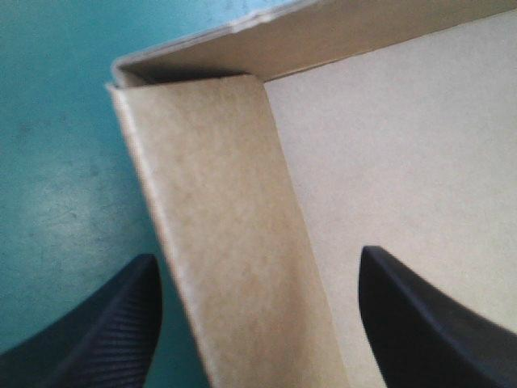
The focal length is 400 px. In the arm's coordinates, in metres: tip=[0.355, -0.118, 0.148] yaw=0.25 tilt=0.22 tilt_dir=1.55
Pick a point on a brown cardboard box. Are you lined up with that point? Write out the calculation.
Brown cardboard box: at (396, 143)
Spot straight below the gripper: (250, 221)
Error right in the image ≈ 0.066 m
Error up in the image ≈ 0.034 m
Image right, in the arm's axes = (cos(yaw), sin(yaw)) = (cos(0.25), sin(0.25)) = (0.969, 0.247)
Image up, in the arm's axes = (-sin(yaw), cos(yaw)) = (-0.247, 0.969)
Move = error right · image right + error up · image up = 0.066 · (0.969, 0.247) + 0.034 · (-0.247, 0.969) = (0.056, 0.049) m
New position = tip + move = (0.355, -0.118) + (0.056, 0.049) = (0.411, -0.069) m
Length of the move = √(0.056² + 0.049²) = 0.074 m
Lined up (within 0.02 m)? 0.074 ≥ 0.02, so no
